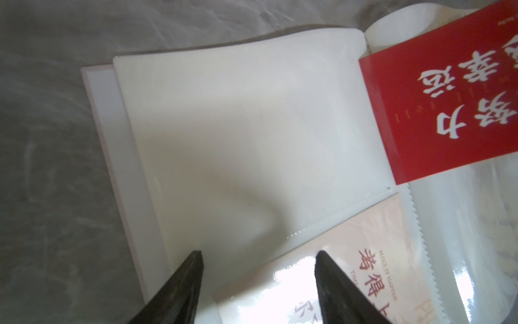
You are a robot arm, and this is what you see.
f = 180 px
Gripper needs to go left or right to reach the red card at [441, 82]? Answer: Right.
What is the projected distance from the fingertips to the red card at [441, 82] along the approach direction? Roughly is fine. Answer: 7 cm.
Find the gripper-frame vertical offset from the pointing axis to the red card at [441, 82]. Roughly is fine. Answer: 8 cm up.
